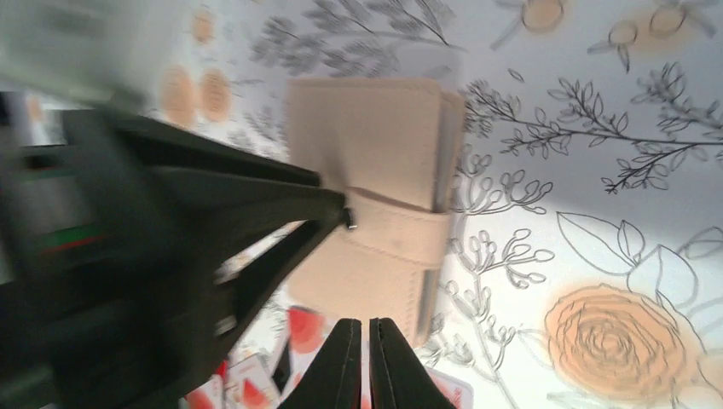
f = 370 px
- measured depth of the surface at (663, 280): 4 in
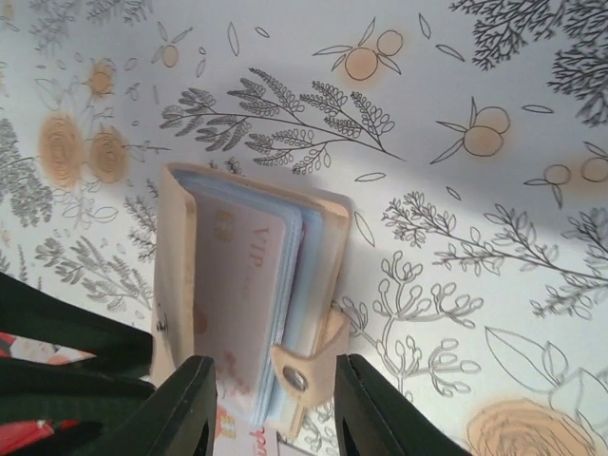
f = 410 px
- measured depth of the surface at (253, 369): 6 in
